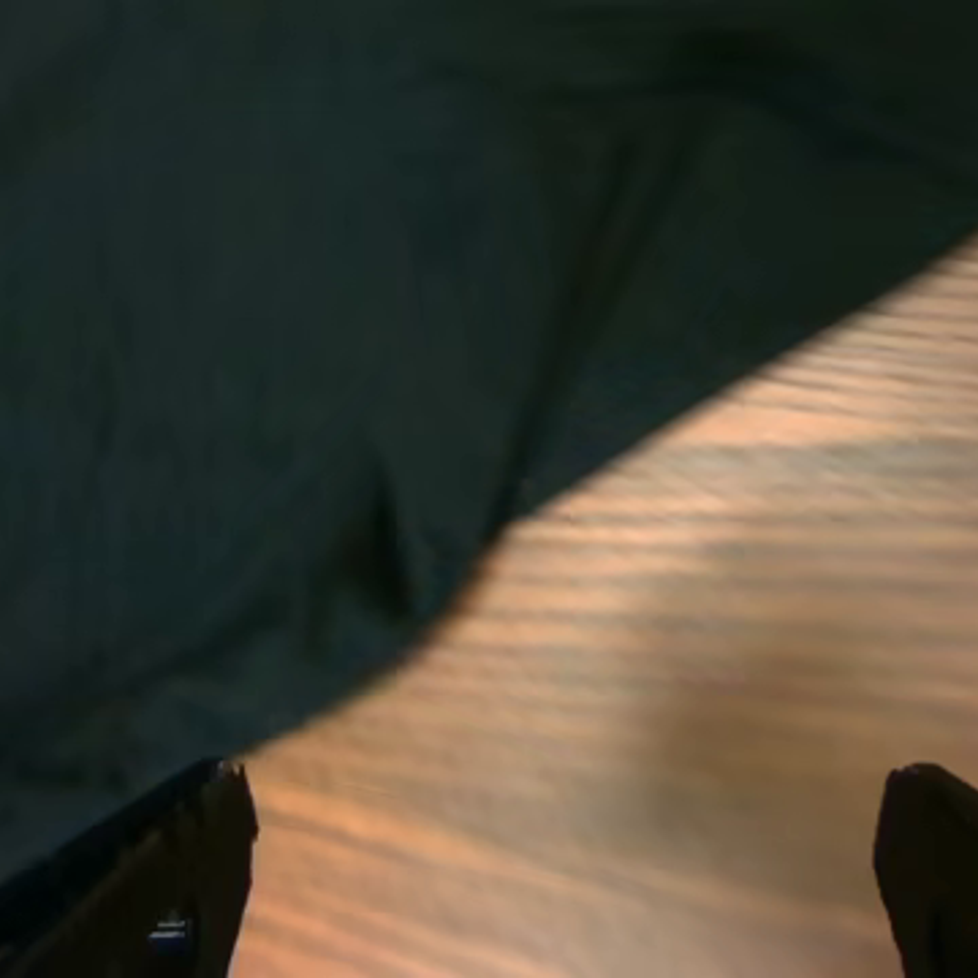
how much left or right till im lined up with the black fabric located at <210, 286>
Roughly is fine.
I'd say 11cm to the left.

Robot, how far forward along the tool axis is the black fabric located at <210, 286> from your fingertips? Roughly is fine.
Roughly 20cm ahead of the tips.

